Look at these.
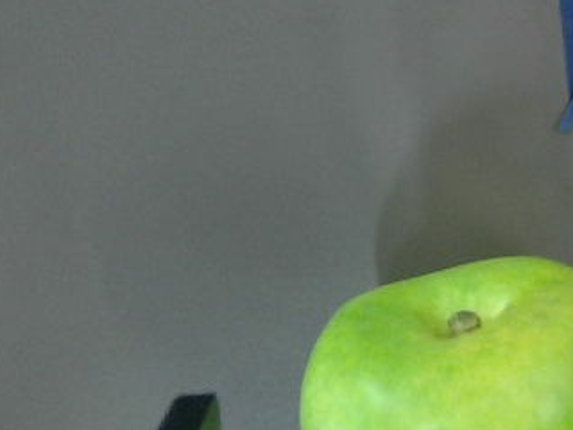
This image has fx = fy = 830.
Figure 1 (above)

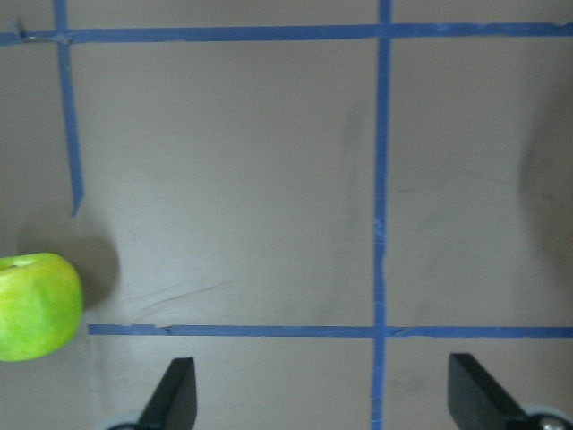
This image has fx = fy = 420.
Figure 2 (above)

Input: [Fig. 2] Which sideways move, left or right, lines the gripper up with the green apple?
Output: Left.
